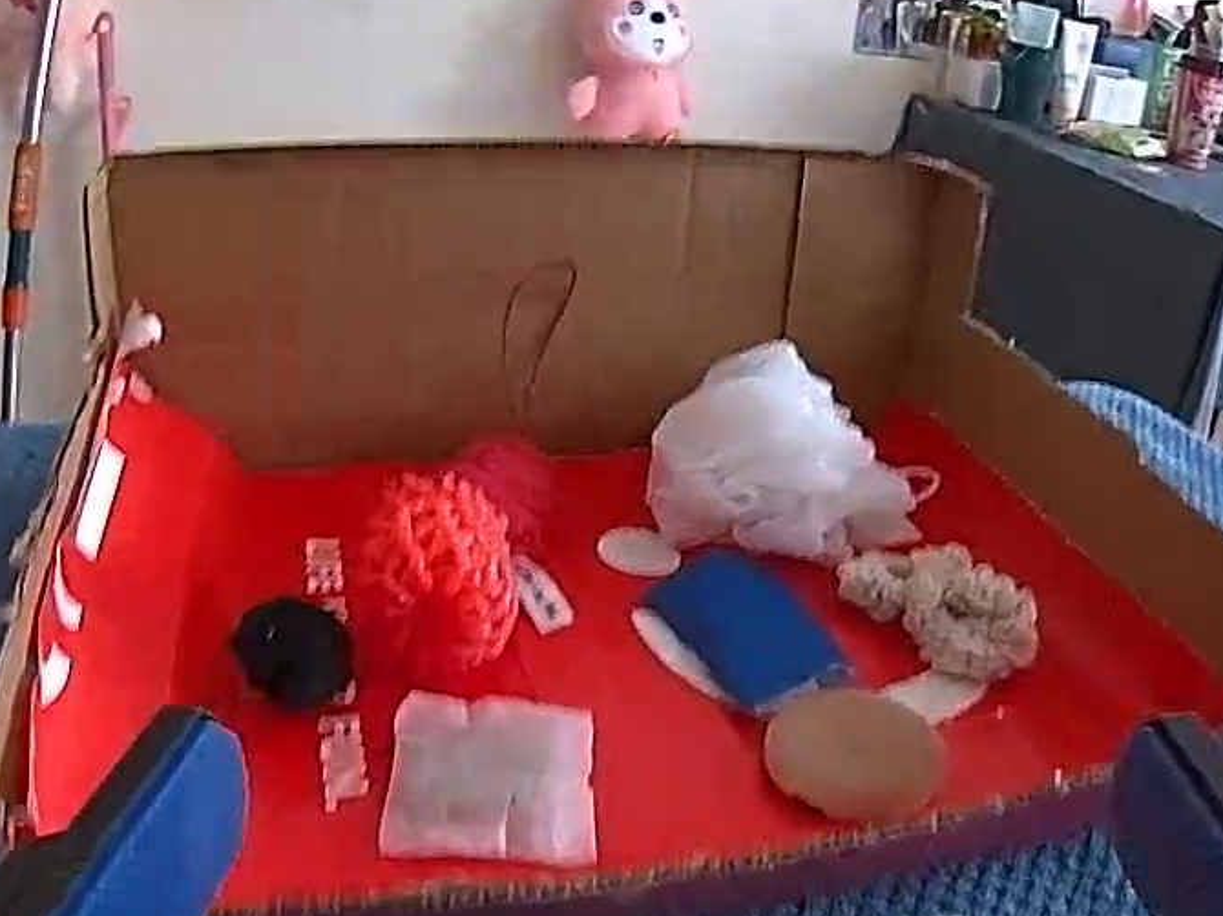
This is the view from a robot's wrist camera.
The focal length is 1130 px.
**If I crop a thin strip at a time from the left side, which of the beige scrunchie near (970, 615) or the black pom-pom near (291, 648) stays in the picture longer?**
the beige scrunchie

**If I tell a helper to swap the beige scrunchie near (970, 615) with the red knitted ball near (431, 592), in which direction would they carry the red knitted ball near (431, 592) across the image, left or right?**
right

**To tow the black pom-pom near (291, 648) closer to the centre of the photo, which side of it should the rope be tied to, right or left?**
right

